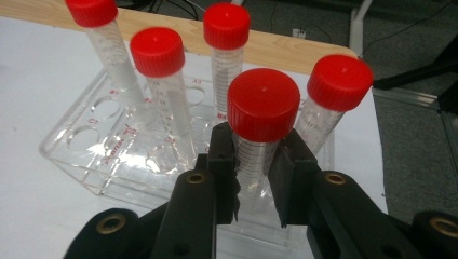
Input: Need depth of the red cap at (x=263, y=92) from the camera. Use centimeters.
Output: 5.5
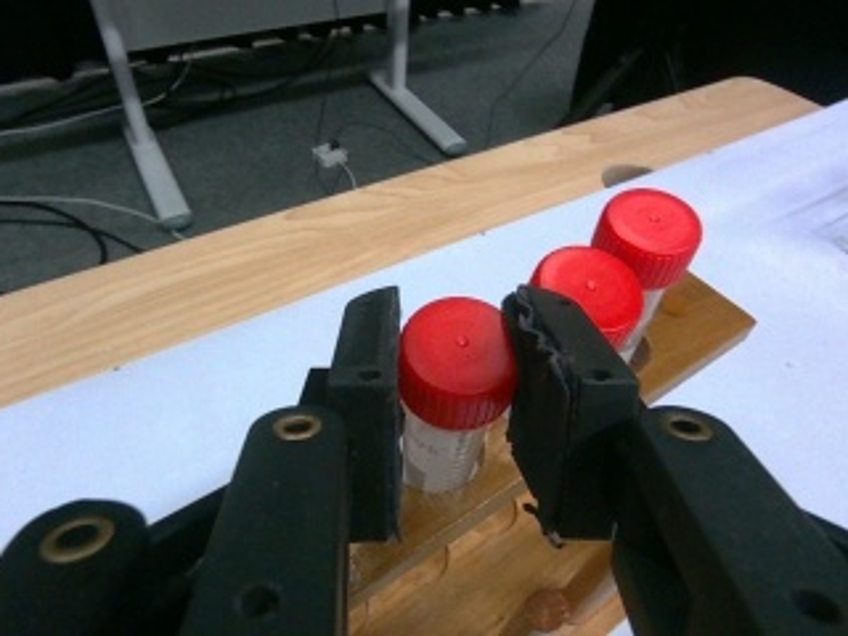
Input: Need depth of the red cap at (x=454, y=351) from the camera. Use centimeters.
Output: 8.4
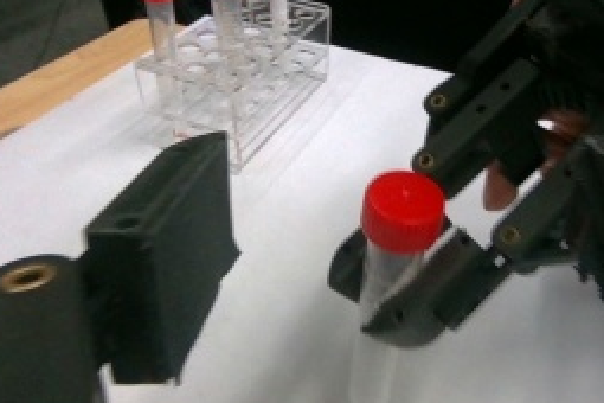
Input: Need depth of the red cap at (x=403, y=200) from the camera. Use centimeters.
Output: 13.4
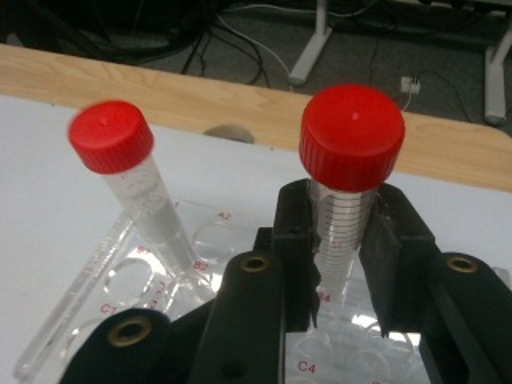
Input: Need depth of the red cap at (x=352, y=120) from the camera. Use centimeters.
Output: 5.7
